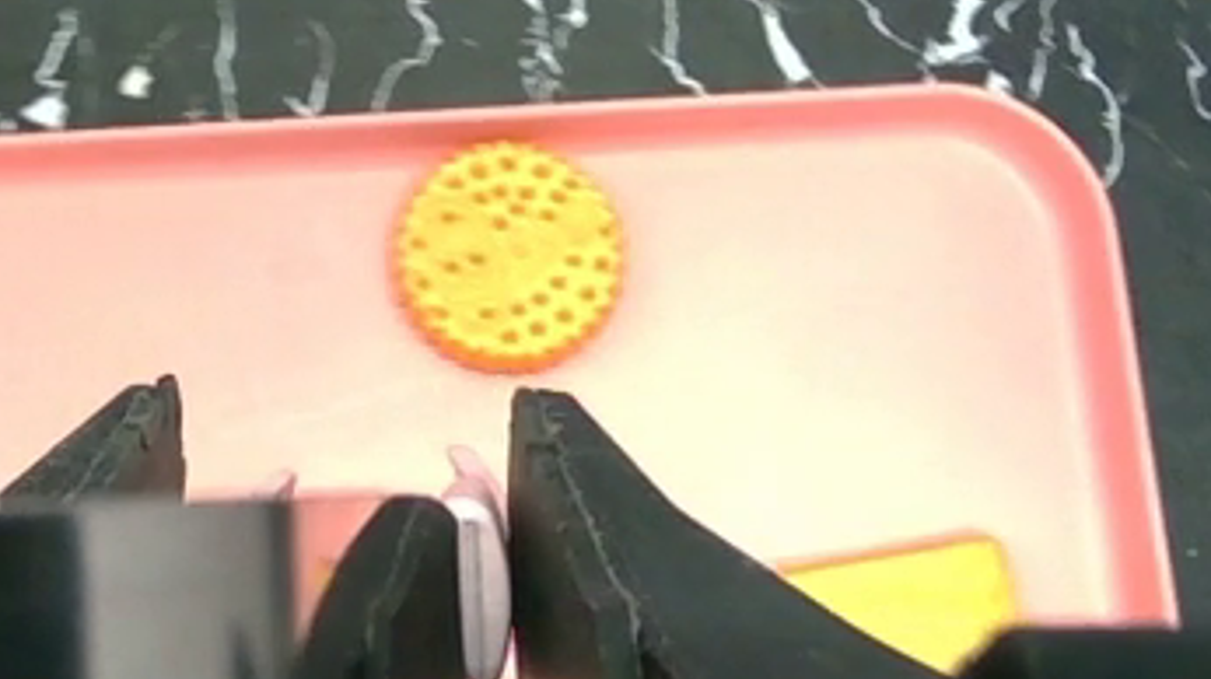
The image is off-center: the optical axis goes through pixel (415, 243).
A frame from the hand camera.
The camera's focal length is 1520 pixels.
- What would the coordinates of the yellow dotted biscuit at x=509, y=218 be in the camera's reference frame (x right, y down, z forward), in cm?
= (2.0, -0.5, 32.0)
